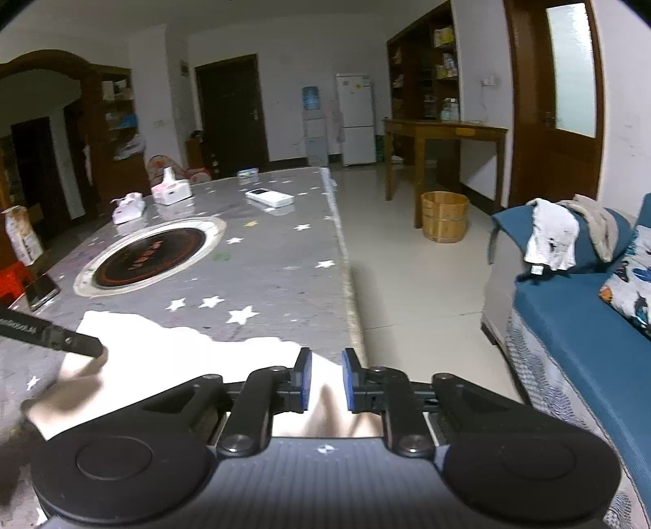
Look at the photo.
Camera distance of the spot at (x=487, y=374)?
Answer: approximately 971 millimeters
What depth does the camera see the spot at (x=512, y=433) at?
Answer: approximately 51 millimeters
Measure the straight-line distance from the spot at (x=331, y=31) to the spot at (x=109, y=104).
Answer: approximately 3429 millimeters
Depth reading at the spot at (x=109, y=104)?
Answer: approximately 2596 millimeters
